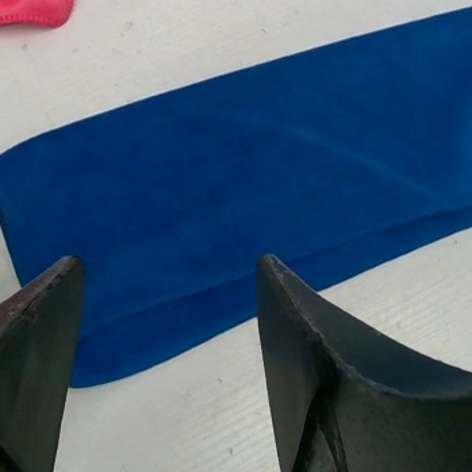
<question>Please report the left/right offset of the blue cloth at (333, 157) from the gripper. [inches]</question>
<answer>Right 4.0 in</answer>
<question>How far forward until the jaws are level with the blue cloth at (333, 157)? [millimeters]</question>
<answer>167 mm</answer>
